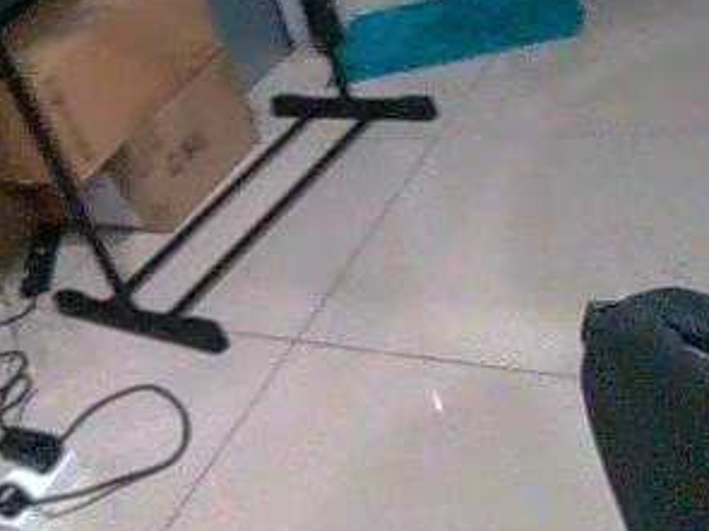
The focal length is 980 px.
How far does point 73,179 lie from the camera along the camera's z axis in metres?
1.42

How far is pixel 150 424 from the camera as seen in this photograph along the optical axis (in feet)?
4.41

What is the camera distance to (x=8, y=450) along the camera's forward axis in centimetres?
126.3

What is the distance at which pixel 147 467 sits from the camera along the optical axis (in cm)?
127.7

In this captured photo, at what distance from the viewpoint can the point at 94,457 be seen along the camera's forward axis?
4.327ft

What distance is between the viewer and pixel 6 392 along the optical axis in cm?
148.1

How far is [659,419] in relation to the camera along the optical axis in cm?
9.1
